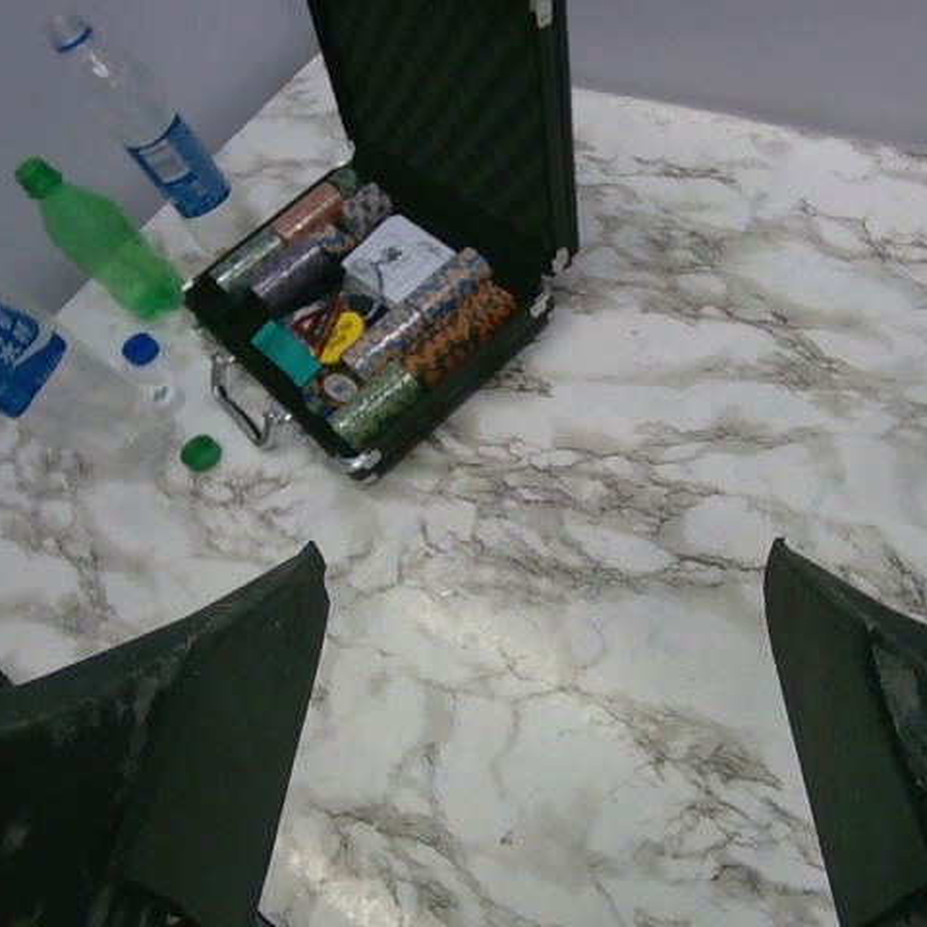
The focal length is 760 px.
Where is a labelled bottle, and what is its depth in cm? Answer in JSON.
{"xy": [128, 101], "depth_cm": 59.5}
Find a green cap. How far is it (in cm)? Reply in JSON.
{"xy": [37, 174], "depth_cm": 60.5}
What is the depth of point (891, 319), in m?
0.54
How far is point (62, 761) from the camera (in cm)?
7.2
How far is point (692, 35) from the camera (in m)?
0.65
